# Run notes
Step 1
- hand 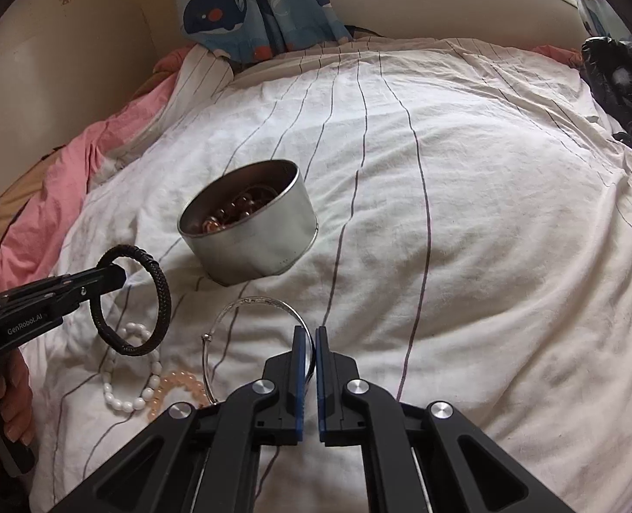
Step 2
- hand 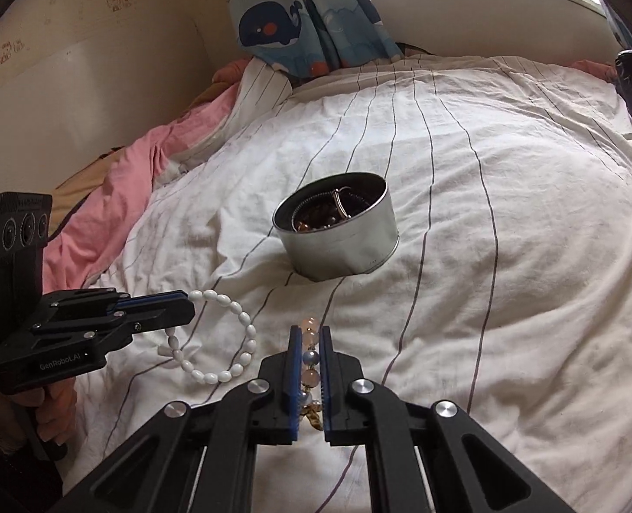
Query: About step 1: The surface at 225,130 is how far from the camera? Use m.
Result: The camera sees the surface at 225,130 at a depth of 0.409 m.
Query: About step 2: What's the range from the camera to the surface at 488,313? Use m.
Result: The camera is separated from the surface at 488,313 by 0.136 m.
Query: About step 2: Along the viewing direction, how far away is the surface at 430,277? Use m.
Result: The image puts the surface at 430,277 at a depth of 0.164 m.
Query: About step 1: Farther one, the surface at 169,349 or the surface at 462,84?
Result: Given the surface at 169,349 and the surface at 462,84, the farther one from the lens is the surface at 462,84.
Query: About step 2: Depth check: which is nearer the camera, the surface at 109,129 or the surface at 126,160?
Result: Looking at the surface at 109,129 and the surface at 126,160, what sits nearer the lens is the surface at 126,160.
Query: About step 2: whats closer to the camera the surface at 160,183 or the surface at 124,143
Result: Weighing the surface at 160,183 against the surface at 124,143 for camera distance, the nearer is the surface at 160,183.
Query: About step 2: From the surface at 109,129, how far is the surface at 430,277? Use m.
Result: Measured in 3D, the distance from the surface at 109,129 to the surface at 430,277 is 1.057 m.
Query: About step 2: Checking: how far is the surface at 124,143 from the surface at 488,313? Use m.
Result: The straight-line distance between the surface at 124,143 and the surface at 488,313 is 1.089 m.
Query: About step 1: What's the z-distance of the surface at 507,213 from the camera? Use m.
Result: The camera is separated from the surface at 507,213 by 0.146 m.
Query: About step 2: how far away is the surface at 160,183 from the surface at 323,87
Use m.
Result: A string stretched from the surface at 323,87 to the surface at 160,183 would measure 0.537 m.
